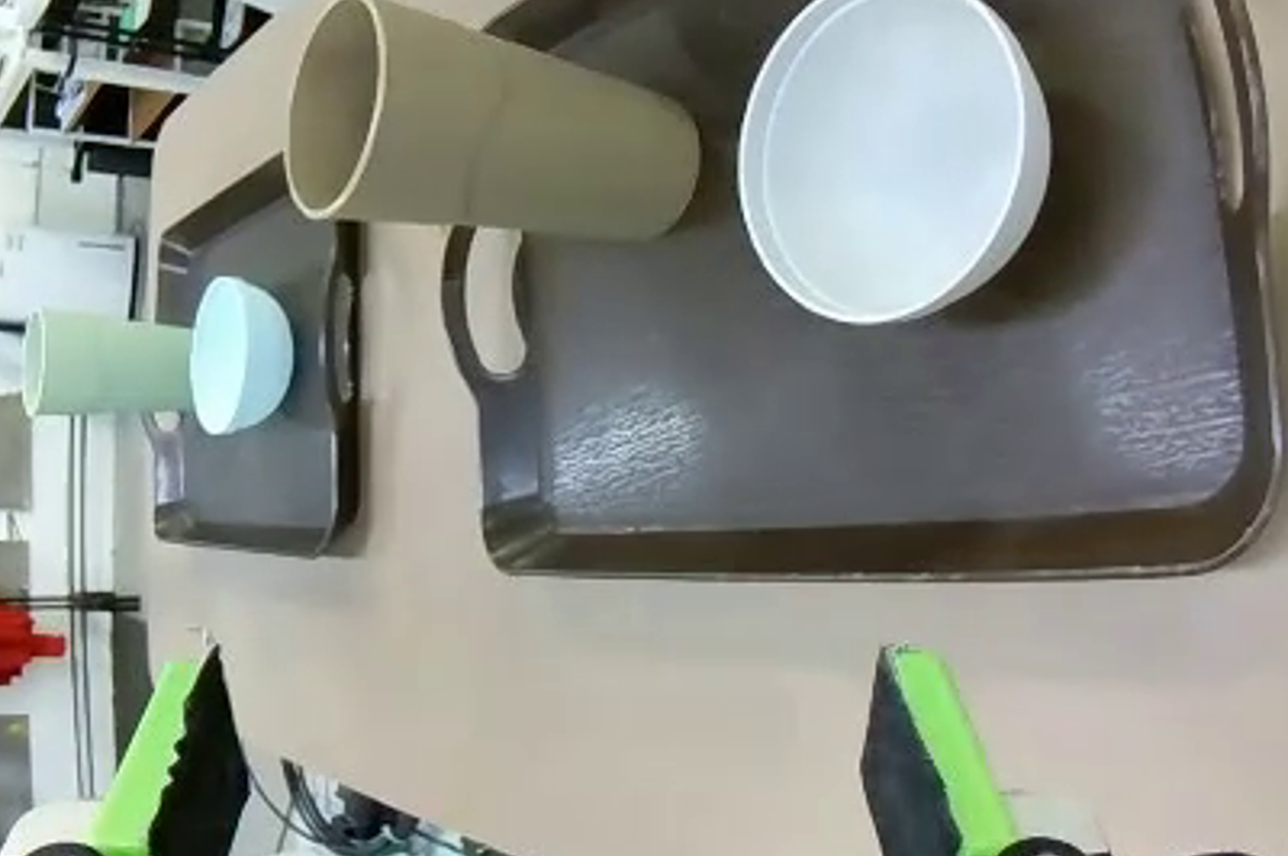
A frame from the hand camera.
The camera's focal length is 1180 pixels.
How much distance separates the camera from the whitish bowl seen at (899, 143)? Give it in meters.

0.386 m, roughly.

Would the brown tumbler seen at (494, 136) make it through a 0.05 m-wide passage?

no

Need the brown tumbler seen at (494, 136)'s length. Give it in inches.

close to 6.8 in

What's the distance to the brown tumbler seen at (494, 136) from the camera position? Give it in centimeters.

Roughly 43.0 cm.

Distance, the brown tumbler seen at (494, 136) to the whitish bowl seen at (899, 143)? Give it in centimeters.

It's about 14.7 cm.

